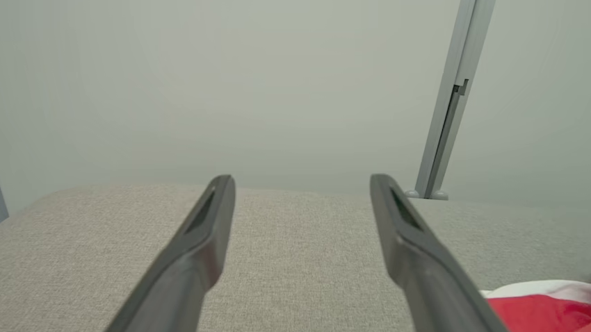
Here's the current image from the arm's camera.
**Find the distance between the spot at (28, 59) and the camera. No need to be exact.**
About 651 mm

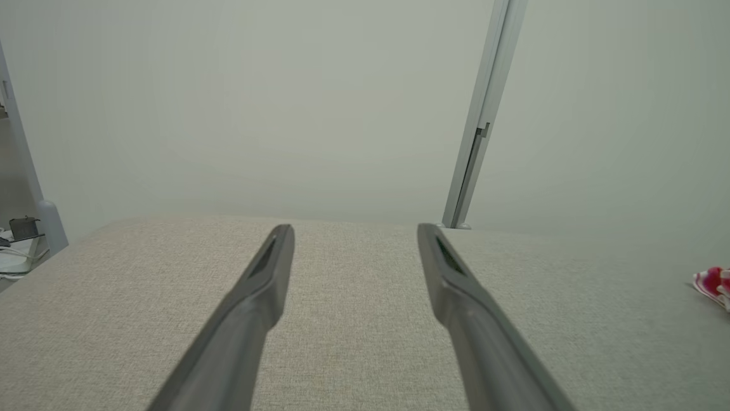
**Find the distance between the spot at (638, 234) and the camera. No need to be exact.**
About 882 mm

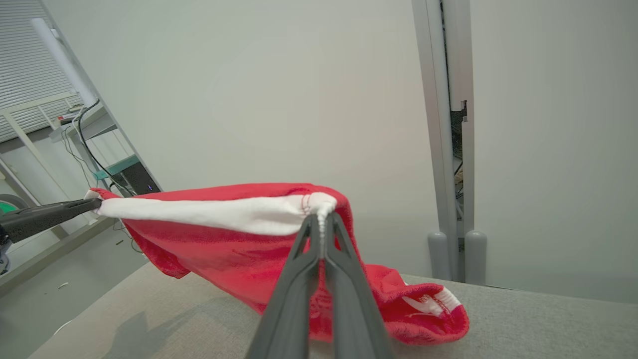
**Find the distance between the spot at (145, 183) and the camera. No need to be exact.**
About 1522 mm

